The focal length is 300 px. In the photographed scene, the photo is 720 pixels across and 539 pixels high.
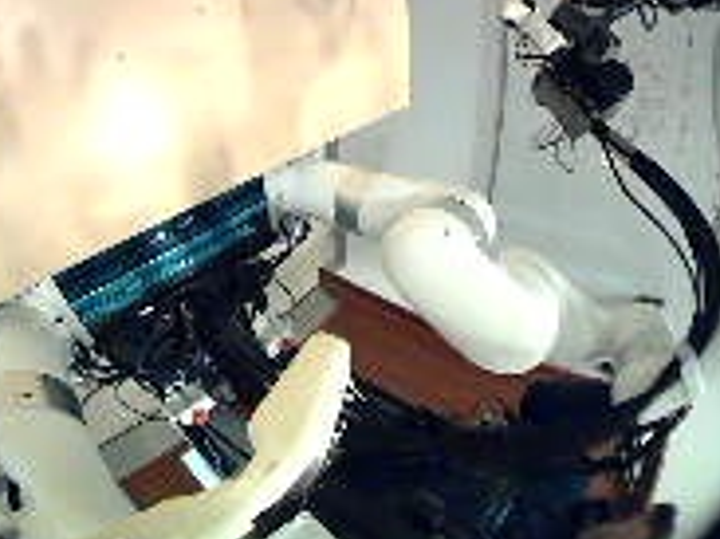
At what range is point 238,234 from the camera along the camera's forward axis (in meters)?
0.446

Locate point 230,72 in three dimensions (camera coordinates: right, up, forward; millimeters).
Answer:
(-148, 213, 264)

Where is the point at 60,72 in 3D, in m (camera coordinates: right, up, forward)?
(-0.253, 0.135, 0.133)

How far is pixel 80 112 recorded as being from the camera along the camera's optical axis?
16.7 cm

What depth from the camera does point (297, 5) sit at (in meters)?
0.280

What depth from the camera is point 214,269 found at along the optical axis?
44.1cm

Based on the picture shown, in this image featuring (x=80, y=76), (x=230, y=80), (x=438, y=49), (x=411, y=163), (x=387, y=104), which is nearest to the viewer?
(x=80, y=76)

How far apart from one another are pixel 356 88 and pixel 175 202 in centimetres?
36.6

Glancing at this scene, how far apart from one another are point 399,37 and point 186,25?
48.7 cm

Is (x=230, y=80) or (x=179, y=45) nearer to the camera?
(x=179, y=45)

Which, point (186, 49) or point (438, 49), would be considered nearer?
point (186, 49)

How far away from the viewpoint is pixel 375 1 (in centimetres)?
39.6

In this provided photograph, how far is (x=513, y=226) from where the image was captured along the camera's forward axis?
1.162m

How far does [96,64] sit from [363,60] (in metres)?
0.436

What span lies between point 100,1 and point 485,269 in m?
0.432

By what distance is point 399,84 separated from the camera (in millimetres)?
576

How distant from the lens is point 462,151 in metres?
1.101

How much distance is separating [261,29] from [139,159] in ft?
0.703

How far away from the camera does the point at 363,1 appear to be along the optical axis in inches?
14.66

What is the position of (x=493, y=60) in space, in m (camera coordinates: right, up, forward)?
(0.493, 0.660, 0.807)

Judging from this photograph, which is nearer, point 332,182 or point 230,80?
point 230,80

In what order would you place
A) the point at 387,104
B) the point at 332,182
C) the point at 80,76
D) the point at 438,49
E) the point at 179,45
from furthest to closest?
the point at 438,49 > the point at 387,104 > the point at 332,182 > the point at 179,45 > the point at 80,76

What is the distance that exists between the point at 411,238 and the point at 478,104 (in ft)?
3.074
